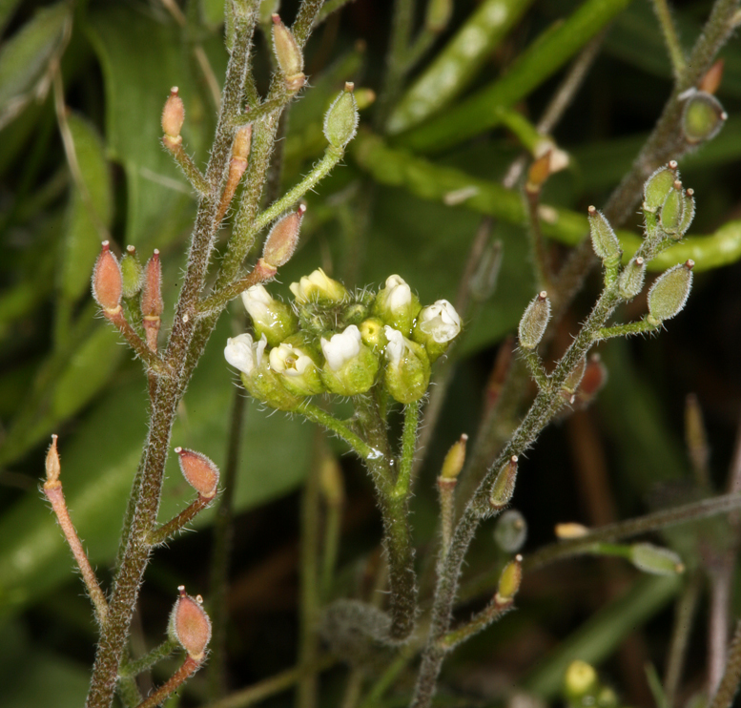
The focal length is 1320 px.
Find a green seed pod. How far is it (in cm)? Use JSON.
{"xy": [341, 118], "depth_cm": 6.5}
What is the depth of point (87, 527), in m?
0.10
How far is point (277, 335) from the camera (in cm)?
6.9
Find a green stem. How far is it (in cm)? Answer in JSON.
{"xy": [339, 429], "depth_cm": 6.6}
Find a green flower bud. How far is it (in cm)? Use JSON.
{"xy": [258, 372], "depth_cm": 6.7}
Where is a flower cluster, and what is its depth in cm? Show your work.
Location: (340, 341)
Edge pixels: (224, 350), (459, 331)
Size in the image = √((459 - 224)² + (350 - 331)²) = 236 px
Actual size ≈ 1.2 cm
Depth = focal length × actual size / size in the image = 1320 × 1.2 / 236 = 6.7 cm
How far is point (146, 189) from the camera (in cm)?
10.0
